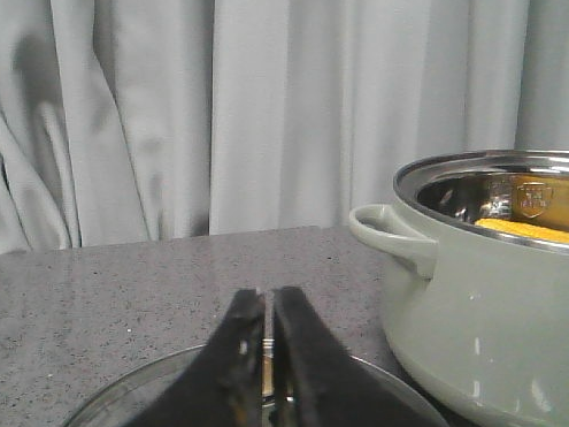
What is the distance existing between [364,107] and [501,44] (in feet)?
0.611

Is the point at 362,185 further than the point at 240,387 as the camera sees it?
Yes

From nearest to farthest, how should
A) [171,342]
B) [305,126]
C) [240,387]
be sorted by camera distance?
[240,387]
[171,342]
[305,126]

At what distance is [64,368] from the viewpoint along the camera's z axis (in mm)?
435

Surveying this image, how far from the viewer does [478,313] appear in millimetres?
322

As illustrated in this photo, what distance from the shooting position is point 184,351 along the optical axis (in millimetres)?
441

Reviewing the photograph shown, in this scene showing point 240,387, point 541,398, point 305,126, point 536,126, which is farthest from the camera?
point 536,126

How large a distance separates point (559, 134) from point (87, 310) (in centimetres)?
64.5

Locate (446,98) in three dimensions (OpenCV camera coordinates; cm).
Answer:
(19.8, -14.1, 69.9)

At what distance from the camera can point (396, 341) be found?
15.27 inches

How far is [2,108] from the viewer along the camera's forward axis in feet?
2.020

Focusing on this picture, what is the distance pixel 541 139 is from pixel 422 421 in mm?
811

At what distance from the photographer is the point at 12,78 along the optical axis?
0.601 metres

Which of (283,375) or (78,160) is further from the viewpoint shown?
(78,160)

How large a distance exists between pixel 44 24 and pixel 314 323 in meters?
0.599

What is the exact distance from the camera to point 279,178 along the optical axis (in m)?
0.693

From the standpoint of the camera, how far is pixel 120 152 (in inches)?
25.44

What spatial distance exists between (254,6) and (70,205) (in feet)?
1.016

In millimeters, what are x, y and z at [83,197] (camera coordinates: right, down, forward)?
(-231, -19, 644)

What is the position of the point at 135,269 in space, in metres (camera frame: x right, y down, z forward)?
(-0.160, 0.060, 0.604)

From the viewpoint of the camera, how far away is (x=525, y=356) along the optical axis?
12.21 inches

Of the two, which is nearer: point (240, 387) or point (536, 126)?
point (240, 387)

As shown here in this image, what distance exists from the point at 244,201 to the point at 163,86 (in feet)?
0.548
